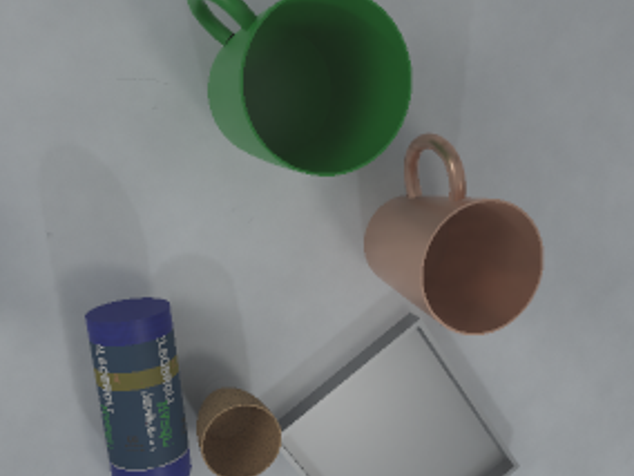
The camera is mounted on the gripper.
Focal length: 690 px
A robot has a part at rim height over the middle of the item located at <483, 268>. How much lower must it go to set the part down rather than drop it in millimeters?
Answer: 99 millimeters
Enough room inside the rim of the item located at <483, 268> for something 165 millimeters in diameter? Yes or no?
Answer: No
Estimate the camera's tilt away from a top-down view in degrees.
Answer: 21°
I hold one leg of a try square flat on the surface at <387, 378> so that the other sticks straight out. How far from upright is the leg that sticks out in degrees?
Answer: 0°
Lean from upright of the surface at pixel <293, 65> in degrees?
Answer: 90°
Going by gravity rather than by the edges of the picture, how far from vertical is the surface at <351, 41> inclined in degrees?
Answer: 2°
